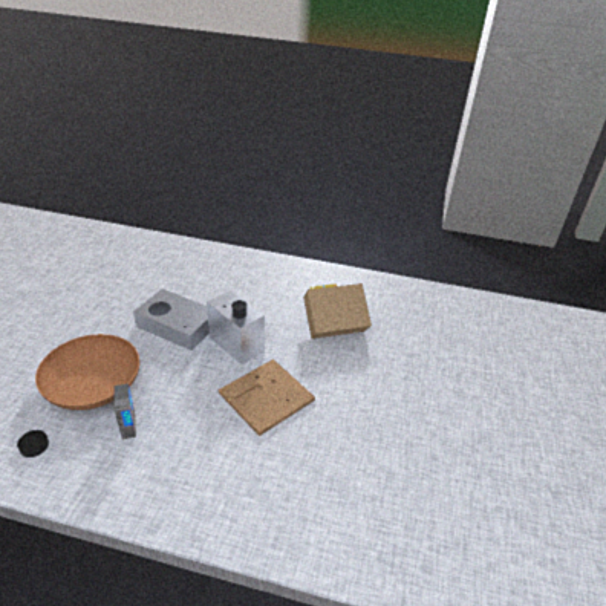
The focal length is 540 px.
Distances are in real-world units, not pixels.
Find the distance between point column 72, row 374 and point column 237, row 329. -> 24.9 cm.
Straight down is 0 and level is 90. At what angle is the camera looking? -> 51 deg.
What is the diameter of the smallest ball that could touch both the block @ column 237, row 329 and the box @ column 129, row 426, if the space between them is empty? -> 16.5 cm.
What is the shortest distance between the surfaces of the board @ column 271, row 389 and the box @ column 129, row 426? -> 11.6 cm.
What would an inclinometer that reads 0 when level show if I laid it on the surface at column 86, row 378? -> 0 deg.
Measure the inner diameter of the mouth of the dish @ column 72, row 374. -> 13.4 cm.
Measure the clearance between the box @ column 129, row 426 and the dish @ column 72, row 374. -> 0.9 cm.
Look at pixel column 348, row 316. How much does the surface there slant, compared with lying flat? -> 34 deg.
